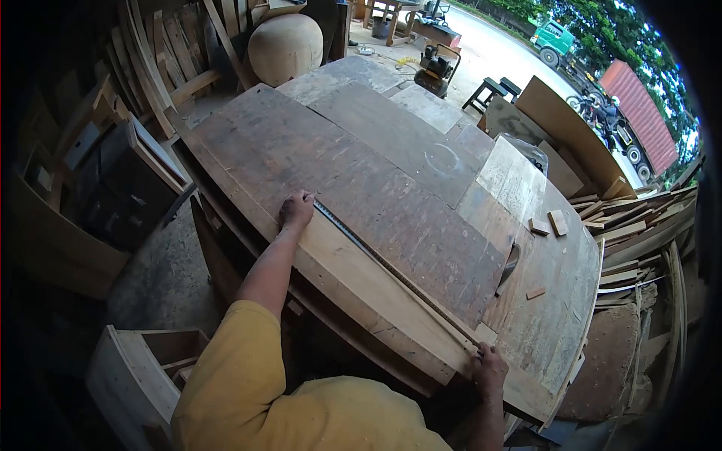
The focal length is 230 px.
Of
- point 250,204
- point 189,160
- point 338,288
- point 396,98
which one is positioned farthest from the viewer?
point 396,98

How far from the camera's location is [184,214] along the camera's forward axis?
1.463m

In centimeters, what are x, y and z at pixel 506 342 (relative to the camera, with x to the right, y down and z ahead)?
(45.1, 35.8, 54.4)

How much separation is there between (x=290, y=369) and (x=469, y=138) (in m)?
1.257

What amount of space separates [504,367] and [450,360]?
14.5cm

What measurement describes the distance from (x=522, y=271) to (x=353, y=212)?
61.7cm

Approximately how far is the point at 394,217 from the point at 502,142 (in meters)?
0.770

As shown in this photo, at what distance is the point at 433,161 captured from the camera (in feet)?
2.514

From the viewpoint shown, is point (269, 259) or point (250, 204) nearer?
point (269, 259)

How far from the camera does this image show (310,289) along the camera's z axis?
20.63 inches

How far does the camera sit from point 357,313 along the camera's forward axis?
0.500 m

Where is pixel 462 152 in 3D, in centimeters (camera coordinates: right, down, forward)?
(40.1, -29.2, 81.7)

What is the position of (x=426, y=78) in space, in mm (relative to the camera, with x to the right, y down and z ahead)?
(716, -1613, 2053)

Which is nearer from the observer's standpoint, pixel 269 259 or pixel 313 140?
pixel 269 259

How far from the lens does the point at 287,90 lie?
0.834 metres

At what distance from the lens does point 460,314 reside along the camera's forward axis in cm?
55.5

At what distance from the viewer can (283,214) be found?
1.814ft

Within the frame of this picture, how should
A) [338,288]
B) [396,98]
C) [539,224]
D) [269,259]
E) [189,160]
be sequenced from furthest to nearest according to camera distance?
[396,98] > [539,224] > [189,160] > [338,288] > [269,259]

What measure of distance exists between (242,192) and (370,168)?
0.394 meters

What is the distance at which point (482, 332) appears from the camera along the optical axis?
0.555 meters

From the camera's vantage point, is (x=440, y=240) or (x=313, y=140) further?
(x=313, y=140)

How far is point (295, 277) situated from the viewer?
52.5 centimetres

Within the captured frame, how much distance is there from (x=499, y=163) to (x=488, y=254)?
1.543 feet
